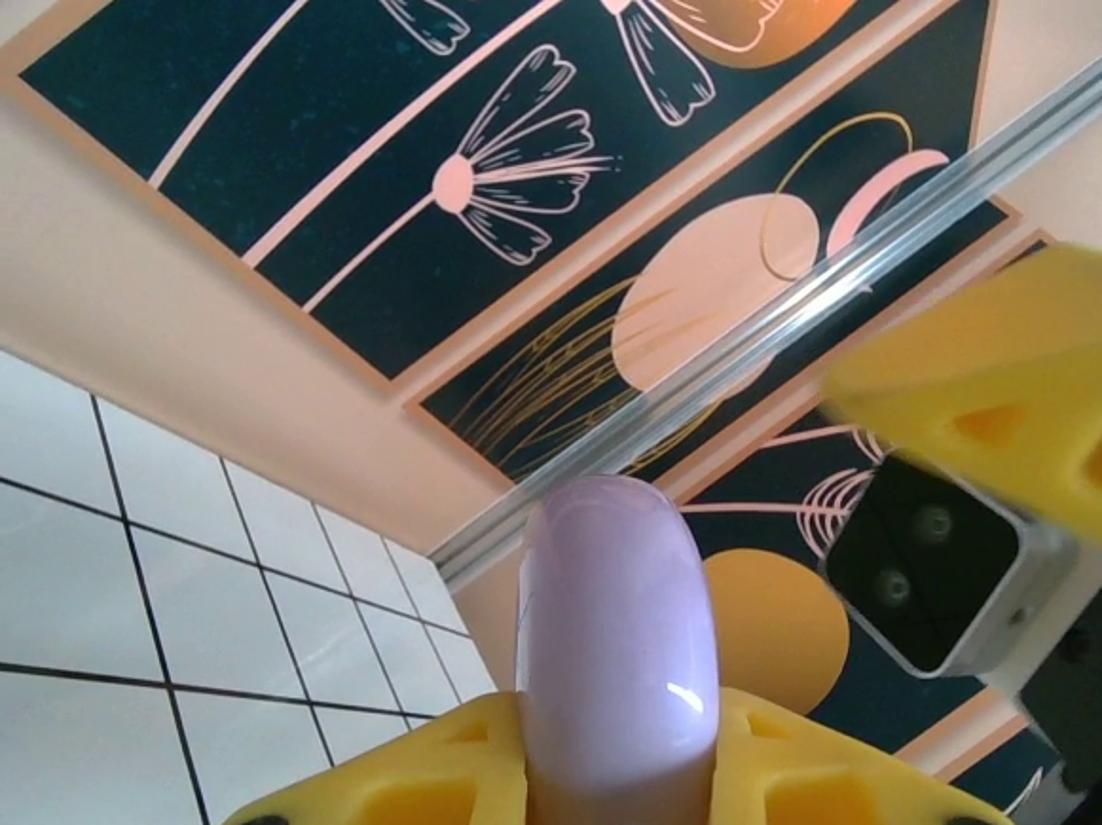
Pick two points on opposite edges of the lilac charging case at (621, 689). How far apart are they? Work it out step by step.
Real span: about 2.0 cm
Edge pixels: (516, 689), (719, 689)
Apparent span = 719 - 516 = 203 px
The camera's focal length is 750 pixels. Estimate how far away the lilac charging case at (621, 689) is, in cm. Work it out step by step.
Depth = focal length * real span / apparent span = 750 * 2.0 / 203 = 7.4 cm
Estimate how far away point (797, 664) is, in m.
0.711
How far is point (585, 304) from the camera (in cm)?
66.7
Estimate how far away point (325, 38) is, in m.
0.397
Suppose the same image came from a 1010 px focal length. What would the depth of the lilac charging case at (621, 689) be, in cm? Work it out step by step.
Depth = focal length * real span / apparent span = 1010 * 2.0 / 203 = 10.0 cm
